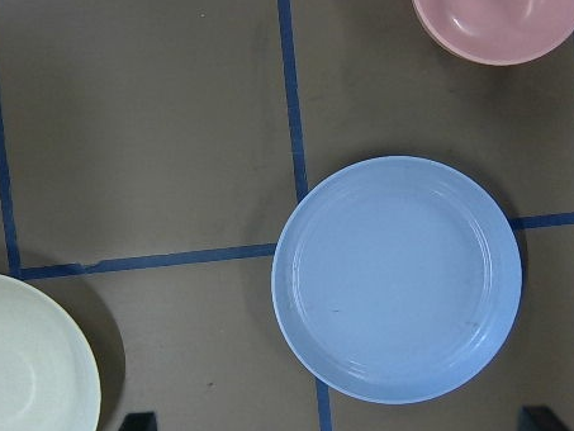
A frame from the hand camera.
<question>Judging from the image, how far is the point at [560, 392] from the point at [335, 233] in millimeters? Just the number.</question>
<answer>240</answer>
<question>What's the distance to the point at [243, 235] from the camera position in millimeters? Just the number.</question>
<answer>496</answer>
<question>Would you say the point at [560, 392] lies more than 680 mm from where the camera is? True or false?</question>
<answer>false</answer>
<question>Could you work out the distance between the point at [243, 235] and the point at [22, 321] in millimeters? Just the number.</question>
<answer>195</answer>
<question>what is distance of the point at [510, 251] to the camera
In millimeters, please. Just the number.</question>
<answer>477</answer>
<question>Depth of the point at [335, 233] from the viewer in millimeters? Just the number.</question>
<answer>487</answer>
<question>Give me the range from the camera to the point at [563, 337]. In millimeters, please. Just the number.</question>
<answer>502</answer>
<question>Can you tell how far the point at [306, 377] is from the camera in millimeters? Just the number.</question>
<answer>506</answer>
